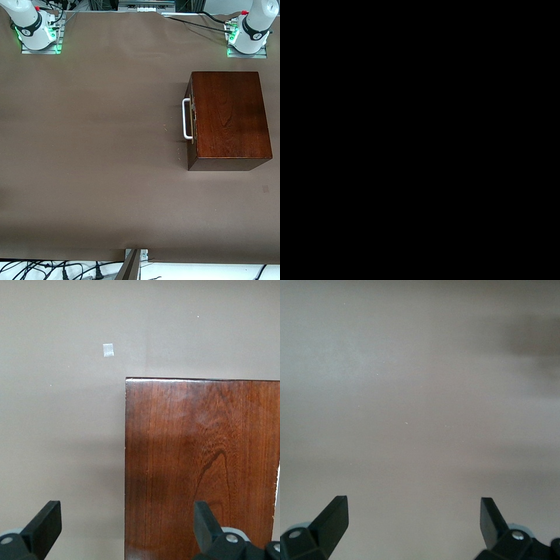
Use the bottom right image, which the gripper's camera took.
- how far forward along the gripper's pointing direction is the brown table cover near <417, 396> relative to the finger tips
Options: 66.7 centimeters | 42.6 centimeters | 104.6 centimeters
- 42.6 centimeters
